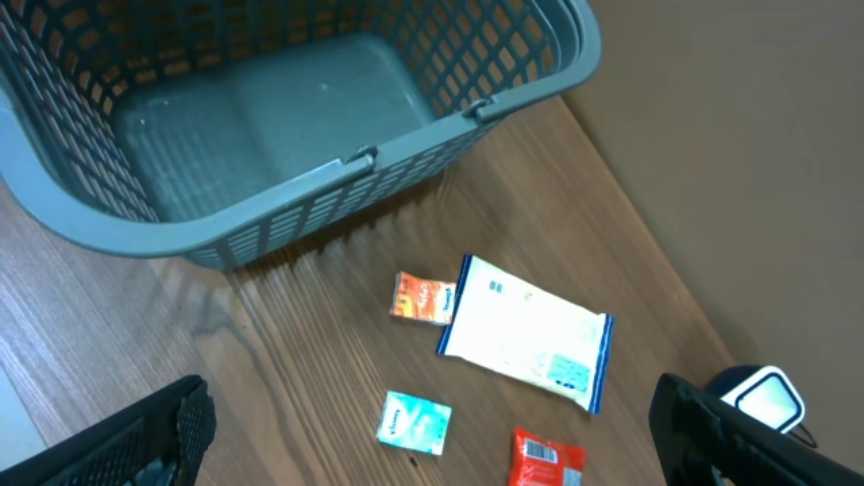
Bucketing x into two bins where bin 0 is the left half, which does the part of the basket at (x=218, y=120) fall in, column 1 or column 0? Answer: column 0
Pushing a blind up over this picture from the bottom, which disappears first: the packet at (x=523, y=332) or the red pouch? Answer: the red pouch
